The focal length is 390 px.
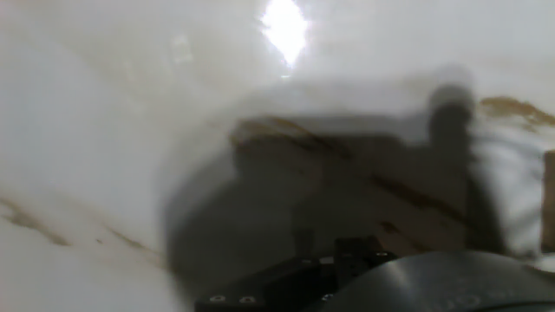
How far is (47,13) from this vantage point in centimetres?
21.1

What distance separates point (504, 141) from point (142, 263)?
0.228 m

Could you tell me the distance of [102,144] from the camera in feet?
0.740

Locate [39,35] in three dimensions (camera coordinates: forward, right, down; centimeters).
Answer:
(21.3, -13.2, -6.6)

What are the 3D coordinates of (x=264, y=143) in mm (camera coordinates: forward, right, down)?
(228, -11, -8)

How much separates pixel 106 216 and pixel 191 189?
0.174ft

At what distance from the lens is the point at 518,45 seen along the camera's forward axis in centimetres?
22.1

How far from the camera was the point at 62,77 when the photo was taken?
0.218 meters

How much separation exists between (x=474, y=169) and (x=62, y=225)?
24.8 centimetres

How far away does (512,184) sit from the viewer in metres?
0.237

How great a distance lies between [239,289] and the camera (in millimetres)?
114

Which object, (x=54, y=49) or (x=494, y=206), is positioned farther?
(x=494, y=206)

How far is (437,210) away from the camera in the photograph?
0.783 feet

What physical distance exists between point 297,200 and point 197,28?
113 mm

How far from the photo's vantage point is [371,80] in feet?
0.730

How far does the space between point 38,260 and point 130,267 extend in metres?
0.055

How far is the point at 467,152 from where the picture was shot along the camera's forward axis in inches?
9.13

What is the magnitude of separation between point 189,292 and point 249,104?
123mm

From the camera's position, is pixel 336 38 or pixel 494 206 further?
pixel 494 206

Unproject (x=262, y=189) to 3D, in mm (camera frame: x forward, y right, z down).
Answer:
(233, -12, 19)
